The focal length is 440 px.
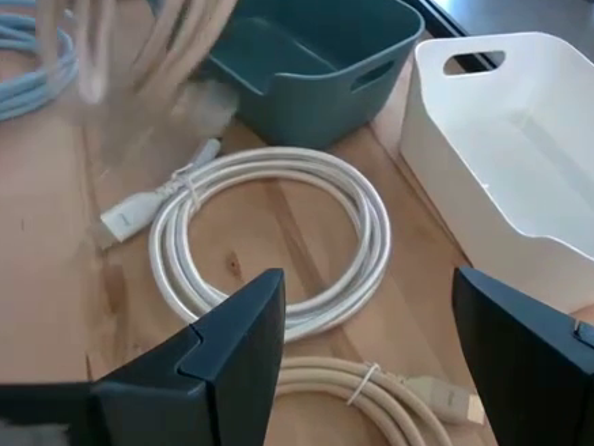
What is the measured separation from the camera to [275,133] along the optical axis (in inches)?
12.82

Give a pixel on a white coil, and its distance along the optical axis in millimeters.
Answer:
(273,239), 290 millimeters

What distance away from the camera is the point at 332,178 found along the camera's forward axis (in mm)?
311

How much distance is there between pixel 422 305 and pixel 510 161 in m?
0.158

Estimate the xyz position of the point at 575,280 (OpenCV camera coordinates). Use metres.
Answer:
(0.143, 0.030, 0.216)

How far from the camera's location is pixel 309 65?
411 millimetres

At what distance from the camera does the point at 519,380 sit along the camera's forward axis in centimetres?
7.9

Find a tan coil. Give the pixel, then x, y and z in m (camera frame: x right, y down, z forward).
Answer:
[381, 388], at (0.043, 0.084, 0.224)

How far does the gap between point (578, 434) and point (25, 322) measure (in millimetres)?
259

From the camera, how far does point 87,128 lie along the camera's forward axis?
336 mm

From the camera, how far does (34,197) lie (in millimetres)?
295

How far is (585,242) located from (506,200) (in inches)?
2.44

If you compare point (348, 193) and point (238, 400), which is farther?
point (348, 193)

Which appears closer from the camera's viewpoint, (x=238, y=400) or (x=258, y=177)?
(x=238, y=400)

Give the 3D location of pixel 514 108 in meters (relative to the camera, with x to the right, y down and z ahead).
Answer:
(0.185, -0.098, 0.363)

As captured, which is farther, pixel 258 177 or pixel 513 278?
pixel 258 177

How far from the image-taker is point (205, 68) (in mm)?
338

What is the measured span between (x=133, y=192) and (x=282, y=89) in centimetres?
11.9

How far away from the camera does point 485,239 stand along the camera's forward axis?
26.5 cm
